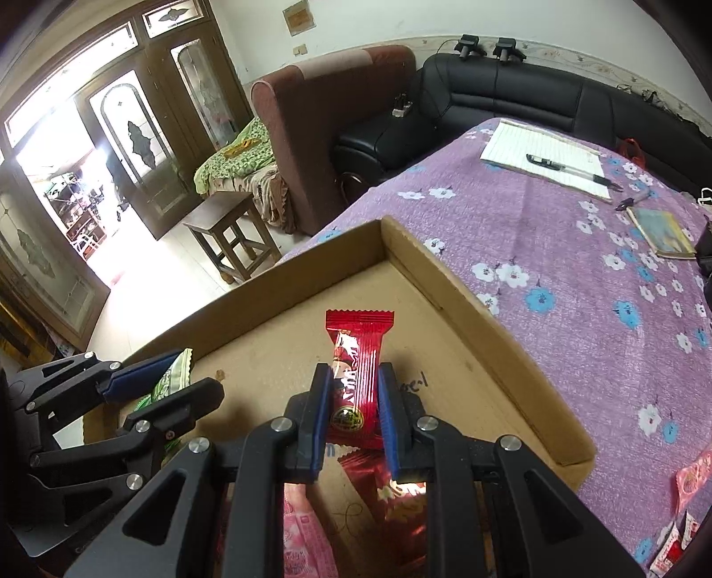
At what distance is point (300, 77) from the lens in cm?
80.7

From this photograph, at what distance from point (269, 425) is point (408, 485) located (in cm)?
7.3

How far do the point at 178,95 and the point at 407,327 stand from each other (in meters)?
3.12

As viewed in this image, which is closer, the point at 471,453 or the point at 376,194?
the point at 471,453

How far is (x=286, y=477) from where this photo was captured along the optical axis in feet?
0.21

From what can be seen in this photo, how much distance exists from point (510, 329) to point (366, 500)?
13.6cm

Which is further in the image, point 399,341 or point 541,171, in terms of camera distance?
point 541,171

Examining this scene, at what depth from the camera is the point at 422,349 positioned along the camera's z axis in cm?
16.4

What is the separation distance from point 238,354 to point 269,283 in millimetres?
58

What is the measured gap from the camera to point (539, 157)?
0.28 meters

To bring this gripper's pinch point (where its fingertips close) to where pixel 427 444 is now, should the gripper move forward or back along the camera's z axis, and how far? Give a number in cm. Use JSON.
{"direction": "back", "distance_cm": 5.6}

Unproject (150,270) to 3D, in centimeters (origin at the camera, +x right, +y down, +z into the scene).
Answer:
(-179.8, -25.7, 190.8)

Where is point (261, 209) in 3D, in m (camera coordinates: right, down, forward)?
(-0.533, -0.516, 1.445)

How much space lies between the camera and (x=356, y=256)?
0.661 ft

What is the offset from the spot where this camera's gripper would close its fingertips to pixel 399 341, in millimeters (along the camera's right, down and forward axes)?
(27, -10, 41)

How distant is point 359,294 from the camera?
0.20 metres

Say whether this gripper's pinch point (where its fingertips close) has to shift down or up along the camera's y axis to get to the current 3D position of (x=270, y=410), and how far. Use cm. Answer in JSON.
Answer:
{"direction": "down", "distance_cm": 3.3}

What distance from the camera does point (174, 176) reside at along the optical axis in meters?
2.17

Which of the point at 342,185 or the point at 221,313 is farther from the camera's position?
the point at 342,185

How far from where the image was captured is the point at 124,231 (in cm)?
254.9

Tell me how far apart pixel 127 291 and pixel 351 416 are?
2.67 m

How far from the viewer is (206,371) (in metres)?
0.18

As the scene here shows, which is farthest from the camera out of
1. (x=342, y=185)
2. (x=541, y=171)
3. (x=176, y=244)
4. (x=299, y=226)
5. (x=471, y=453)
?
(x=176, y=244)

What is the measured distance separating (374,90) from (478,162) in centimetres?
116.6

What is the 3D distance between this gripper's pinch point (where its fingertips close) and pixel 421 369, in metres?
0.05

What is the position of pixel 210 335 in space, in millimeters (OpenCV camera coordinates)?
(-107, 27, 183)

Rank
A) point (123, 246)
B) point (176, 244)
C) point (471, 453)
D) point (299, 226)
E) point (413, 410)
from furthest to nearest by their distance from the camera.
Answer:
point (123, 246) → point (176, 244) → point (299, 226) → point (413, 410) → point (471, 453)
